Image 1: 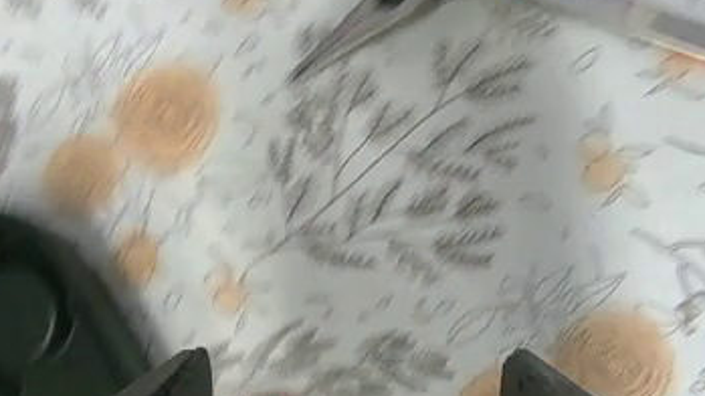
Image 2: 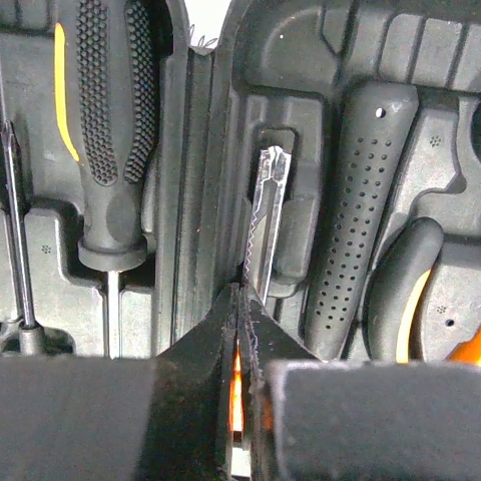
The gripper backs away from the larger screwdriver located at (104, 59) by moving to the right.
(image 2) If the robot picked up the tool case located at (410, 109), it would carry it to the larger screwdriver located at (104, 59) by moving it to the left in the frame.
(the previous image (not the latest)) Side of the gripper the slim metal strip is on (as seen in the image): right
